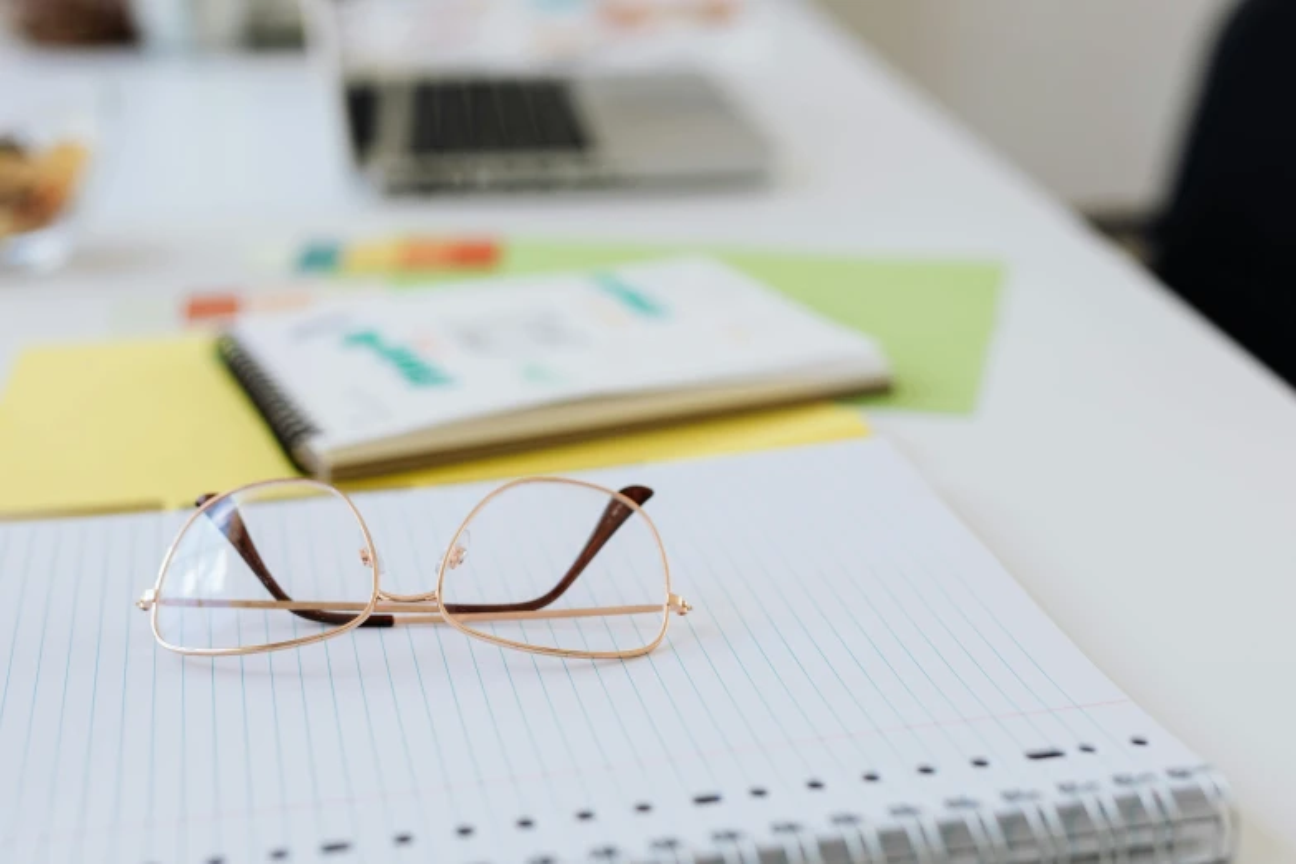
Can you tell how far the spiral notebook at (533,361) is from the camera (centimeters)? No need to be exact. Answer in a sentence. The range from the camera to the spiral notebook at (533,361) is 70 centimeters.
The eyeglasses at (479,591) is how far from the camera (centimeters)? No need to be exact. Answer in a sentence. In this image, the depth of the eyeglasses at (479,591) is roughly 58 centimeters.
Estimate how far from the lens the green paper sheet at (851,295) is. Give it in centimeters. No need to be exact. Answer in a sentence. The green paper sheet at (851,295) appears at a camera distance of 80 centimeters.
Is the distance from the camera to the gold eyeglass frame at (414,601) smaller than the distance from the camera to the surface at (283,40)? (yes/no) Yes
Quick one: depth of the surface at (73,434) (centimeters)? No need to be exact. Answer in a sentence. The z-distance from the camera to the surface at (73,434) is 68 centimeters.
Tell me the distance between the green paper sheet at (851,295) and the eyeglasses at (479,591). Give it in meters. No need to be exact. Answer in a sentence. Measured in 3D, the distance from the green paper sheet at (851,295) to the eyeglasses at (479,591) is 0.27 meters.
